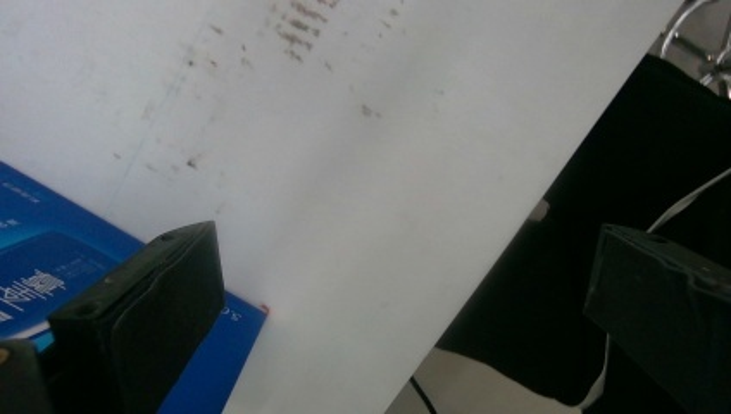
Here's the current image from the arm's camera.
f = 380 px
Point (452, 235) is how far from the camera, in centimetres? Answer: ~31.7 centimetres
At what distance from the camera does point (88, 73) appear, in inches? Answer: ~11.1 inches
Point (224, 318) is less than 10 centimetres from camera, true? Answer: no
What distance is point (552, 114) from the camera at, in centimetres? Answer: ~30.1 centimetres
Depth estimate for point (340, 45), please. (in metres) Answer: ~0.285 metres
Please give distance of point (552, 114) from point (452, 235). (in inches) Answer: ~5.0 inches
